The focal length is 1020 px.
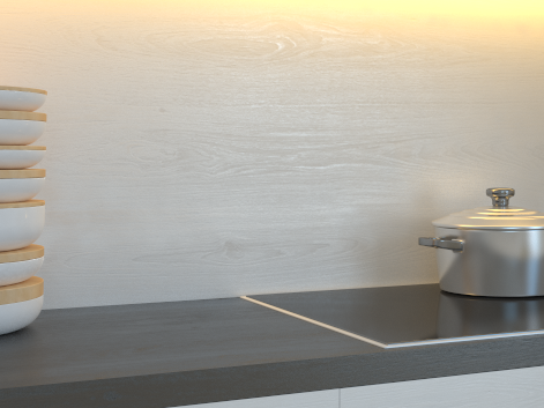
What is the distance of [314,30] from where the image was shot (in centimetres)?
195

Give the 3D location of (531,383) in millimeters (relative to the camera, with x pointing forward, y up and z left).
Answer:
(1454, -253, -368)

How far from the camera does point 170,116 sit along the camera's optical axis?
1850 millimetres

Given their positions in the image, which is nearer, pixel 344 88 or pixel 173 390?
pixel 173 390

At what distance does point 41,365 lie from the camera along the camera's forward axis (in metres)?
1.31

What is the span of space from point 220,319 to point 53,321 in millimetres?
257

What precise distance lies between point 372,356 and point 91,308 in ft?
2.04

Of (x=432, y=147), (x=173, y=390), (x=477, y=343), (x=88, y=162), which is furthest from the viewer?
(x=432, y=147)

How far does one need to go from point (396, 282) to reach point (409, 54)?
1.49 feet

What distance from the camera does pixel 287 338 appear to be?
148cm

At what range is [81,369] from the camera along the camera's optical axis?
4.21 ft

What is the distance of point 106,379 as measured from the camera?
4.03 ft

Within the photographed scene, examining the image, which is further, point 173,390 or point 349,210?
point 349,210

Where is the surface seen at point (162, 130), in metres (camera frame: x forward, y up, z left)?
(1.85, 0.13, 0.20)

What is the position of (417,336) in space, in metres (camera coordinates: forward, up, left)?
(1.45, -0.19, -0.20)

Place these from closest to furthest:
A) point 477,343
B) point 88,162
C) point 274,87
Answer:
point 477,343
point 88,162
point 274,87

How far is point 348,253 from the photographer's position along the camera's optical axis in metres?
1.99

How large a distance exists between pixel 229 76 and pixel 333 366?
73cm

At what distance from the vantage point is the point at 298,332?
1.53 meters

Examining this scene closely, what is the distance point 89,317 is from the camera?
1695 millimetres

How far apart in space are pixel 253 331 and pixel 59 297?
42cm

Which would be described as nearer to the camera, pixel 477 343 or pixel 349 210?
pixel 477 343

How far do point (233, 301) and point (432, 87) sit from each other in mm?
596
